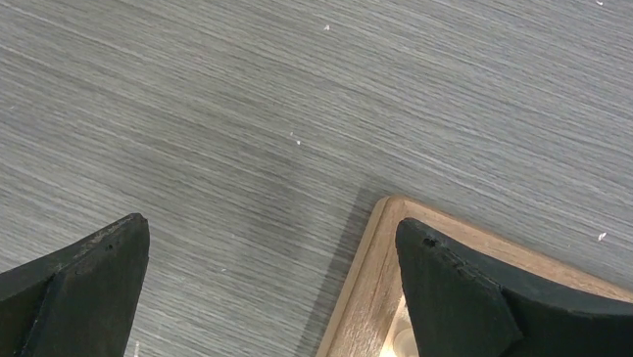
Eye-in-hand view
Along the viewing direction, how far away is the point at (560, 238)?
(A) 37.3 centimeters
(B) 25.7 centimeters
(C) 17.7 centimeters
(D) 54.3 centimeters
B
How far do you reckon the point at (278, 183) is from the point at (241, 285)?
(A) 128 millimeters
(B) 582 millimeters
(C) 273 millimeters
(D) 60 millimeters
D
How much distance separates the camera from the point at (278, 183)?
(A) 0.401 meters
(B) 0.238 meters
B
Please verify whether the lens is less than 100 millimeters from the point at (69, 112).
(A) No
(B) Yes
A
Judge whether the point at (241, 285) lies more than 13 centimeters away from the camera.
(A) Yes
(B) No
A
